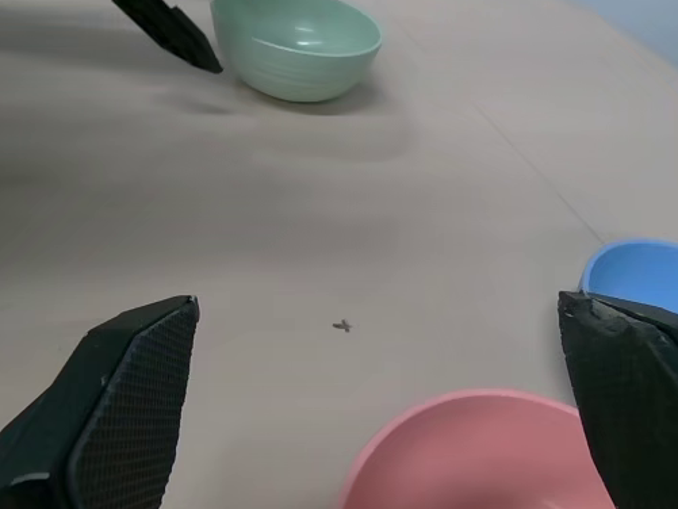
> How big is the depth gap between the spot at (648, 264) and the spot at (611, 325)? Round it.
The spot at (648, 264) is farther by 20 centimetres.
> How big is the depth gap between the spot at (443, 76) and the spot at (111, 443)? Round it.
The spot at (443, 76) is farther by 45 centimetres.
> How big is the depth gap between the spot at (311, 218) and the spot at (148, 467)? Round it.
The spot at (311, 218) is farther by 24 centimetres.
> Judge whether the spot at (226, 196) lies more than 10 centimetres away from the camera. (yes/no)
yes
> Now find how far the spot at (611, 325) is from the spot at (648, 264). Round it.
It comes to 24 centimetres.
